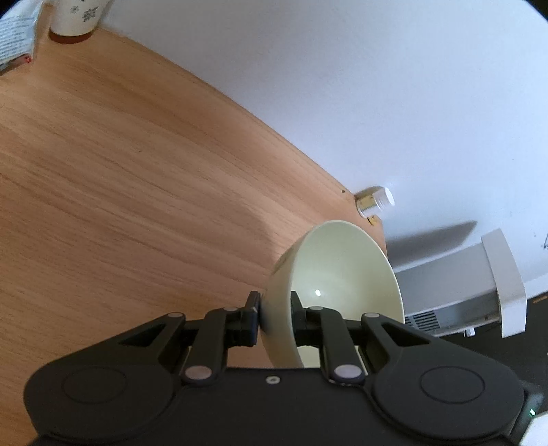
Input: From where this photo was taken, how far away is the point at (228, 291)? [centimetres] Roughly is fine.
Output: 27
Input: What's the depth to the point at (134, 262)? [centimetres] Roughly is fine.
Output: 22
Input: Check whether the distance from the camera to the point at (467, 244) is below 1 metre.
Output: yes
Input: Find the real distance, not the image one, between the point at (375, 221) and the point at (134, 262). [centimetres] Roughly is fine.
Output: 53
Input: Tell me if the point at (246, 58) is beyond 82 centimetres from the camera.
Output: no
